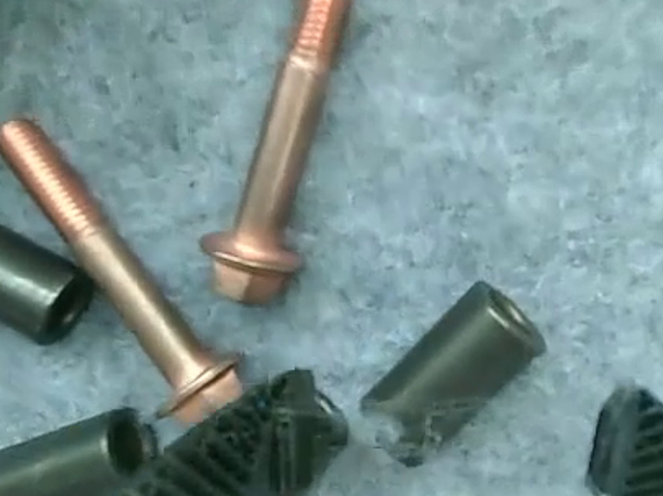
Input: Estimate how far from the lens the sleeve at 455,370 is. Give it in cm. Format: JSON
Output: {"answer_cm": 13.6}
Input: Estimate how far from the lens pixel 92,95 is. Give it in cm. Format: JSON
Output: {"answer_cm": 15.8}
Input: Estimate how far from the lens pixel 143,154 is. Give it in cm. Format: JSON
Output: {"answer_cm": 15.8}
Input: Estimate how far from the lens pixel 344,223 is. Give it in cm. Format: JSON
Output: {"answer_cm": 15.1}
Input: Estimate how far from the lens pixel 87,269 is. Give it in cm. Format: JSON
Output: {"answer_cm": 15.7}
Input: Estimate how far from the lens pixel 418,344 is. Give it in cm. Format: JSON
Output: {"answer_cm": 14.3}
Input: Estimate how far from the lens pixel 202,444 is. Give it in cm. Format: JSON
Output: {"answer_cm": 10.7}
